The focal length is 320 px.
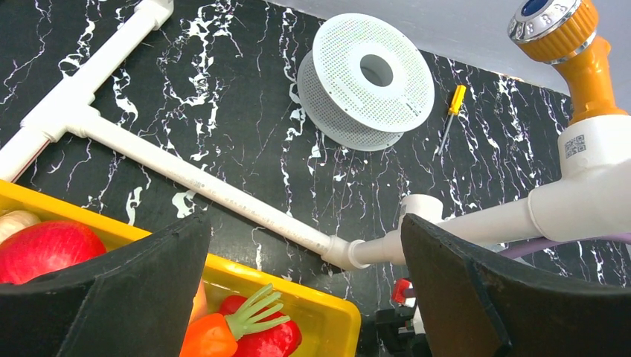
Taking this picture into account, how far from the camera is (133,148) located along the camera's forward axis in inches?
13.63

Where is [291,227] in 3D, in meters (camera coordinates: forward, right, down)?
(0.378, -0.022, 0.053)

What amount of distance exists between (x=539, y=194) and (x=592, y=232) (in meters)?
0.03

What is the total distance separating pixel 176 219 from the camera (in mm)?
361

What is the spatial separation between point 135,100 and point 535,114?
2.477ft

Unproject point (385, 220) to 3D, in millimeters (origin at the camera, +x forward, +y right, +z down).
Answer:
(459, 107, 55)

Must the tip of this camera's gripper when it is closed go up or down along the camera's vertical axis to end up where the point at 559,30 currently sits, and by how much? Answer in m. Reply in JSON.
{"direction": "up", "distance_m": 0.101}

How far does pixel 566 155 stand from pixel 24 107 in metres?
0.48

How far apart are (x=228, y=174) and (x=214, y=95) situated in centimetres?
11.2

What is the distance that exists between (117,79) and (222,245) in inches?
9.42

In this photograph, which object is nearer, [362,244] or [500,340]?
[500,340]

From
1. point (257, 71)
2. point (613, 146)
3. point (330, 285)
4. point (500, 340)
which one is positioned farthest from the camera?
point (257, 71)

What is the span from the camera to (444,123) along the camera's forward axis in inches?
22.43

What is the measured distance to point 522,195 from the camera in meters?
0.58

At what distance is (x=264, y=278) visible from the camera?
12.36 inches

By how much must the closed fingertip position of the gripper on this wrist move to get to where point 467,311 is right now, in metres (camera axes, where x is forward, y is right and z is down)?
(-0.061, 0.046, 0.018)

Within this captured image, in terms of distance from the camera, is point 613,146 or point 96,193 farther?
point 96,193

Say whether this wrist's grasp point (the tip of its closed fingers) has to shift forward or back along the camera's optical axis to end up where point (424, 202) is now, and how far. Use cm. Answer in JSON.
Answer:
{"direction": "forward", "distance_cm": 14.2}

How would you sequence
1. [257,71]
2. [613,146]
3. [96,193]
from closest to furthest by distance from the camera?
[613,146]
[96,193]
[257,71]

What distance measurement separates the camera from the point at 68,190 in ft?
1.09

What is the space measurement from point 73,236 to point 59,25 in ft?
0.94

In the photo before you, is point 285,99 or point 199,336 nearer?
point 199,336

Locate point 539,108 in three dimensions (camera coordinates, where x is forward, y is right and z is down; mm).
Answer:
(694, 501, -161)

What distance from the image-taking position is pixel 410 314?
0.30 metres

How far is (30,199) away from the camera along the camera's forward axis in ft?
0.88

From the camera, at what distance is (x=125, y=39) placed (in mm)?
382

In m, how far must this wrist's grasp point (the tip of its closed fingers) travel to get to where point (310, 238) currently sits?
0.24
